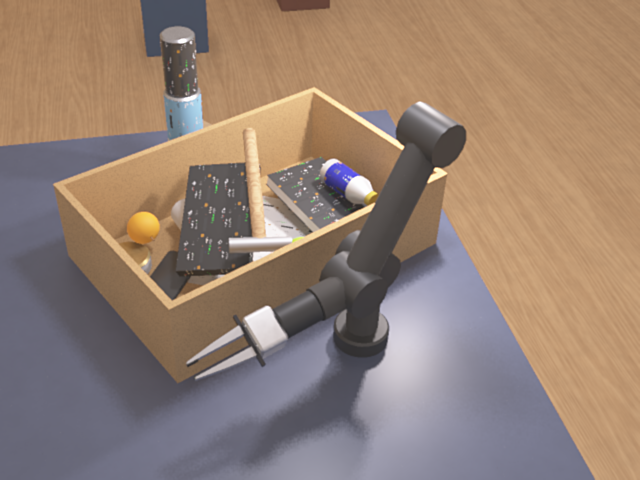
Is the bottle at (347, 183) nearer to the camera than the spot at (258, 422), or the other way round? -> spot at (258, 422)
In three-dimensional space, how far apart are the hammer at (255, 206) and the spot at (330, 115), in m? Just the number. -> 0.36
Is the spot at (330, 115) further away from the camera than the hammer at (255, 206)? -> yes
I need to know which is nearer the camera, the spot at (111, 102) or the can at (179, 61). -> can at (179, 61)
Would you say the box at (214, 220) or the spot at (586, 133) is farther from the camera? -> spot at (586, 133)
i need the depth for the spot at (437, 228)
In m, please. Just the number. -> 1.62
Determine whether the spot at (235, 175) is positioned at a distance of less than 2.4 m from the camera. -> yes
